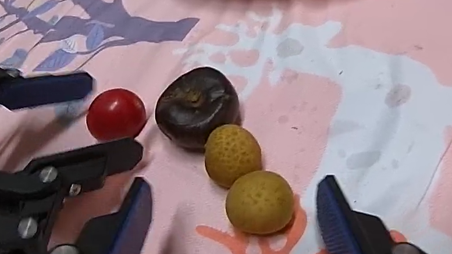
From the camera's view, the dark fruit at (200, 100) is on which side of the red fruit at (117, 114): left or right? Return JSON. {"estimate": "right"}
Someone named the side of the red fruit at (117, 114) that the tan round fruit at (259, 203) is on and got it wrong. Which side did they name, left or right? Return JSON. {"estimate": "left"}
